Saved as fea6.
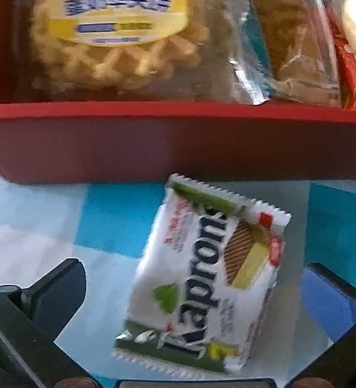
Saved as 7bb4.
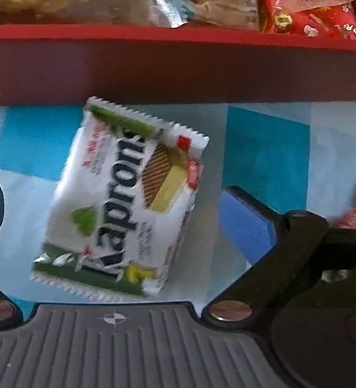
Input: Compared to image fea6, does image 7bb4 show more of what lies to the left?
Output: no
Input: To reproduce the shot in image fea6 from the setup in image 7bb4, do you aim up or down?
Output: up
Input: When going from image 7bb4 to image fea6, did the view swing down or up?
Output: up
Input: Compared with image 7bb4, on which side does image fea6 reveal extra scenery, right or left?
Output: left
